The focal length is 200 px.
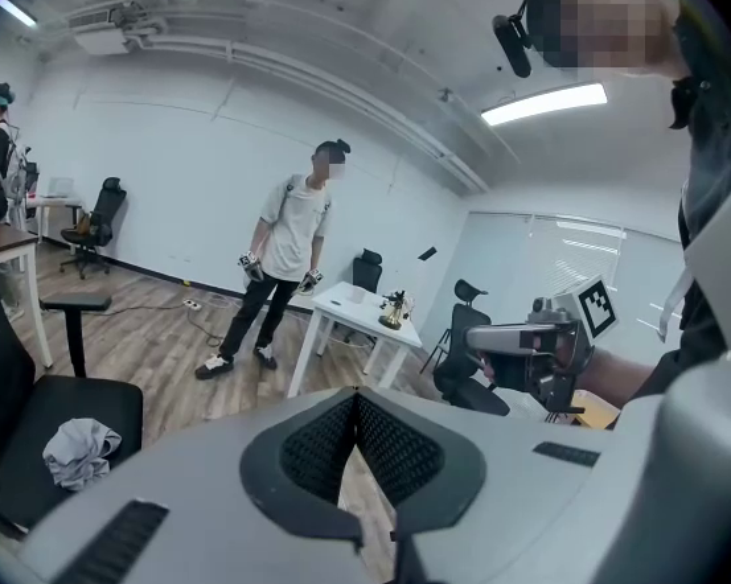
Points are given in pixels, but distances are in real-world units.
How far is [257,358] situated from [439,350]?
2.47 meters

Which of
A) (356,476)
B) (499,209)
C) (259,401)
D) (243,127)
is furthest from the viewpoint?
(499,209)

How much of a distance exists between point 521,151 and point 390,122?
7.069 ft

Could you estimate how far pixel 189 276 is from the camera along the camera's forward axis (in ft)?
6.99

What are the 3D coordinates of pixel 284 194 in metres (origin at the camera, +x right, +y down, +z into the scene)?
(-0.521, -0.638, 1.176)

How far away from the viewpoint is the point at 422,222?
124.48 inches

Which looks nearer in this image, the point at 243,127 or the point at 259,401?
the point at 259,401

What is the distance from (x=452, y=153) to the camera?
2.38 metres

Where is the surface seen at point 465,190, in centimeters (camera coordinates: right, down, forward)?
(187.7, -187.3, 331.1)

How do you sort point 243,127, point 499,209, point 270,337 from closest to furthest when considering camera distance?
point 270,337
point 243,127
point 499,209

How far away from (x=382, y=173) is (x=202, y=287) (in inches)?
118.59

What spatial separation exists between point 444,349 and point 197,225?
134.37 inches

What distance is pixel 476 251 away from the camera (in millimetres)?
2908

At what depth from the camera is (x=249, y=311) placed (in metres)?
1.24

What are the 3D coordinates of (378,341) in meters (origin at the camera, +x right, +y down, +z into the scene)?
(0.129, 0.479, 1.903)

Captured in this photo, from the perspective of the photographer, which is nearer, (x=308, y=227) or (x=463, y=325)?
(x=308, y=227)

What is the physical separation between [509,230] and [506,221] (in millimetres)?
168

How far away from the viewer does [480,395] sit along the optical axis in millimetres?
1314

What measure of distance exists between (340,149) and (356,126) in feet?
6.45

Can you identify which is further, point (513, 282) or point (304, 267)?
point (513, 282)

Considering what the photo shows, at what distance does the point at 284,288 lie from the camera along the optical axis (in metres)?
1.44

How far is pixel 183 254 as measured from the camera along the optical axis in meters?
2.02

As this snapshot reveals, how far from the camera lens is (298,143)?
2192mm
